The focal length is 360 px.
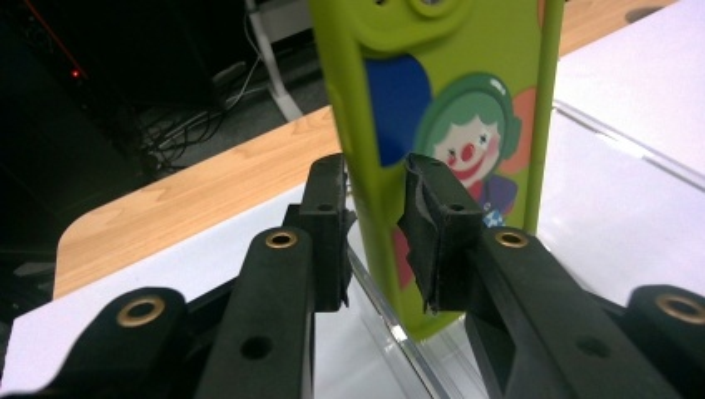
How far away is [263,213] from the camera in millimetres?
230

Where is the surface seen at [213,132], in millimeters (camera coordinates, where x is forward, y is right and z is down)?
(1579, -608, -297)

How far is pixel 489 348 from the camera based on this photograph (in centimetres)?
7.2

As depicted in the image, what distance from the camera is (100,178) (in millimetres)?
1132

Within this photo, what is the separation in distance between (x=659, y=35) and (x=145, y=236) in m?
0.423

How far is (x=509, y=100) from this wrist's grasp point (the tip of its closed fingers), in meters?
0.067

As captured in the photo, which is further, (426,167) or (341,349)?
(341,349)

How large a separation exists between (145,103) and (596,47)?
168.2cm

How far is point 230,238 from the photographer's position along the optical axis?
221 mm

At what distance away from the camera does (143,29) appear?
128.4 cm

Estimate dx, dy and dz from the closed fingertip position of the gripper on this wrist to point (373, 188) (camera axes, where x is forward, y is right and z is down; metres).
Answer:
(0.003, -0.003, -0.005)

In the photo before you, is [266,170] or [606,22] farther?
[606,22]

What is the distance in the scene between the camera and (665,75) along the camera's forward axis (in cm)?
25.2

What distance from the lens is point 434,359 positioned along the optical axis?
148mm

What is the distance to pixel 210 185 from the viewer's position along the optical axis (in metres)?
0.284

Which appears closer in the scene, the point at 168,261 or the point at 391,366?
the point at 391,366

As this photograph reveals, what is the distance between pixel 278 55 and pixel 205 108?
1.939ft

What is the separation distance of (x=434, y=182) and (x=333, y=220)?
0.099ft

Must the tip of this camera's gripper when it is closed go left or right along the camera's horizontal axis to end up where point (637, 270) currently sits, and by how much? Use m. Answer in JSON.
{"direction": "right", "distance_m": 0.119}

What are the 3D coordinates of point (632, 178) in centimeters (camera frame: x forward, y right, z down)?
(19.6, 15.4, -1.2)

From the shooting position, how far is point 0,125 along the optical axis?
0.924 metres

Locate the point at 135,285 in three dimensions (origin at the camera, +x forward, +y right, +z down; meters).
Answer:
(0.209, -0.126, 0.050)

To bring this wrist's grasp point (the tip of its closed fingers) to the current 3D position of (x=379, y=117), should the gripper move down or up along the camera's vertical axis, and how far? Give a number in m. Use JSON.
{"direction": "up", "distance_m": 0.026}

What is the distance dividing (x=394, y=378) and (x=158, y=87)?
1623 millimetres

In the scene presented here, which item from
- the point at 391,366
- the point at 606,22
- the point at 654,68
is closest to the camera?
the point at 391,366

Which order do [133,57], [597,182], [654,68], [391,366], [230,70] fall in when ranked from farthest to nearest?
[230,70]
[133,57]
[654,68]
[597,182]
[391,366]

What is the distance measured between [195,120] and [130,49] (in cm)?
39.1
